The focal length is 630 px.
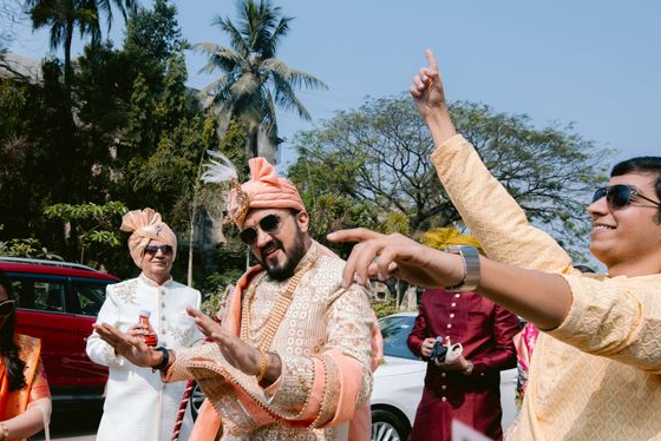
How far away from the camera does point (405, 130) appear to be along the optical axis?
28489 mm

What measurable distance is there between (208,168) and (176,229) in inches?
756

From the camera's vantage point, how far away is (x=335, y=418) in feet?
5.60

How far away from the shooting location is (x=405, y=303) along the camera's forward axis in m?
26.9

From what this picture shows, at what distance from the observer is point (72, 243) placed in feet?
61.5

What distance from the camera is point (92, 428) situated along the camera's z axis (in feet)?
23.7

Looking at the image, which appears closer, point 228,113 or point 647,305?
point 647,305

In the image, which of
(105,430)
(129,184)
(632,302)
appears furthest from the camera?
(129,184)

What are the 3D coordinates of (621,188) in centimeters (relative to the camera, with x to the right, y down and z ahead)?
(73, -8, 166)

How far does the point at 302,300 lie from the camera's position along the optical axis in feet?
6.92

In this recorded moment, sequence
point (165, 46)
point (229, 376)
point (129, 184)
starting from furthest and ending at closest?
point (165, 46) → point (129, 184) → point (229, 376)

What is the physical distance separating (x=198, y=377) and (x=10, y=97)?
52.0 ft

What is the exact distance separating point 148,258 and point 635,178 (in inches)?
116

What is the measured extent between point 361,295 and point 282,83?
2706 centimetres

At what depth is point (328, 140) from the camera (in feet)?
96.6

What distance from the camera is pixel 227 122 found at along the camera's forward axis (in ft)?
89.0

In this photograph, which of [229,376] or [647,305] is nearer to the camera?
[647,305]

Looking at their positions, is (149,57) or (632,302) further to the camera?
(149,57)

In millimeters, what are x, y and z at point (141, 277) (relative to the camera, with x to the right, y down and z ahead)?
(-1235, 373, 4016)

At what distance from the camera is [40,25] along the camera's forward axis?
1726 cm

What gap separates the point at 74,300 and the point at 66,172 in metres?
13.6

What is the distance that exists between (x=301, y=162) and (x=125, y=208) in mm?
10493

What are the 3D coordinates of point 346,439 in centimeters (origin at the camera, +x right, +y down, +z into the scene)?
(5, 76, 217)
